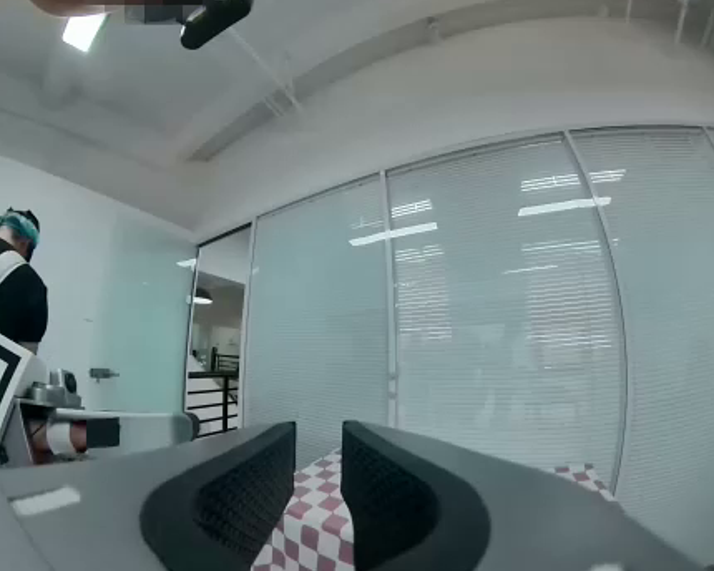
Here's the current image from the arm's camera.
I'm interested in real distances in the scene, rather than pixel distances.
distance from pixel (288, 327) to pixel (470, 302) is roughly 1.271 m
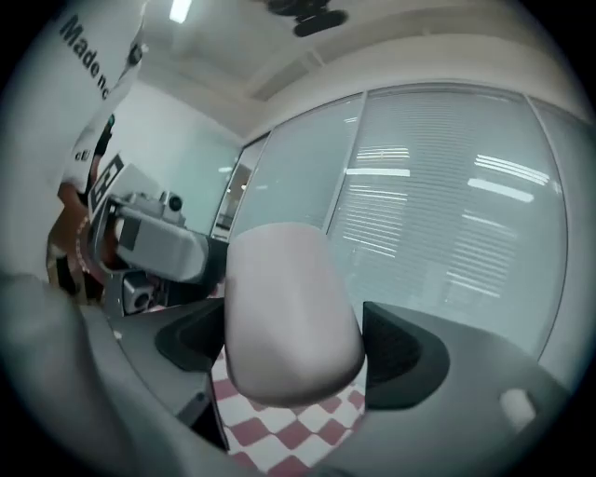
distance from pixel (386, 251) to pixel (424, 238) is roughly 0.157 m
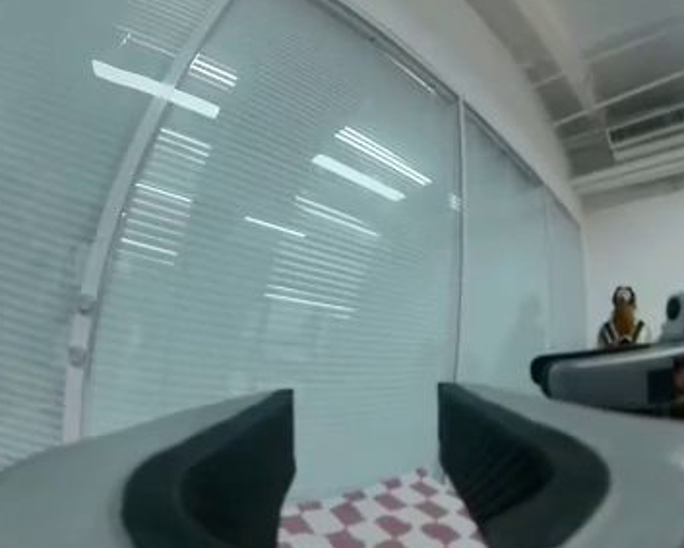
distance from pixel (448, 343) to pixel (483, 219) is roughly 0.709 m
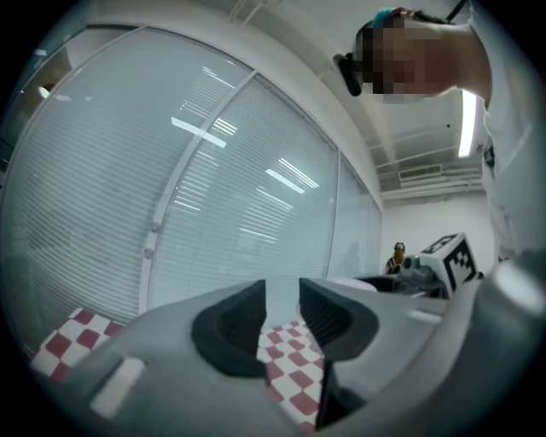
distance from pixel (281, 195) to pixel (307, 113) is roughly 1.056 m
